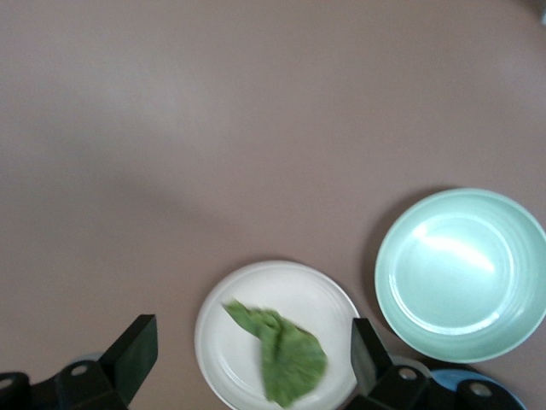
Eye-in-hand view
Q: Find the depth of the lettuce at x=285, y=355.
A: 388 millimeters
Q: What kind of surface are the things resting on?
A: A plain brownish-pink tabletop
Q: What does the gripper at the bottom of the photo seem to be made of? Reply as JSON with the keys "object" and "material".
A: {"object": "gripper", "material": "metal or hard plastic"}
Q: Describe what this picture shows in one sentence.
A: A green leaf lies on a white plate next to a pale green dish, with a black gripper along the bottom edge of the view.
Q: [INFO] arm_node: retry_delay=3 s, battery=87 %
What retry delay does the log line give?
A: The log line gives a retry delay of 3 s.
